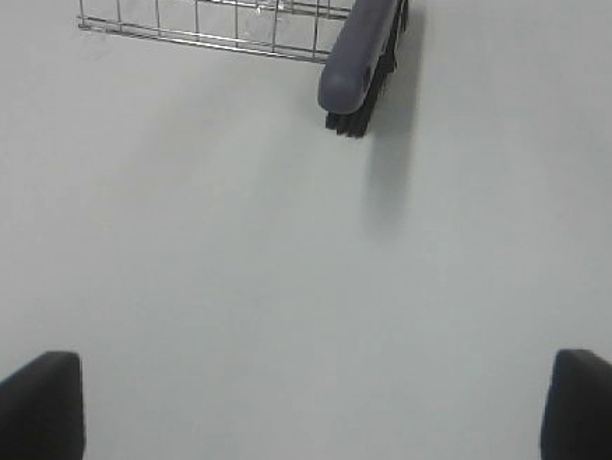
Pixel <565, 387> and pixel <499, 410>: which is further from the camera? Pixel <499, 410> is further.
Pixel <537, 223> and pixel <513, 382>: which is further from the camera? Pixel <537, 223> is further.
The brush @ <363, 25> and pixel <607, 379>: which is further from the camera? The brush @ <363, 25> is further.
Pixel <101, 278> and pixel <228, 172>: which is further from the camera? Pixel <228, 172> is further.
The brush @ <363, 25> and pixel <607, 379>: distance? roughly 382 mm
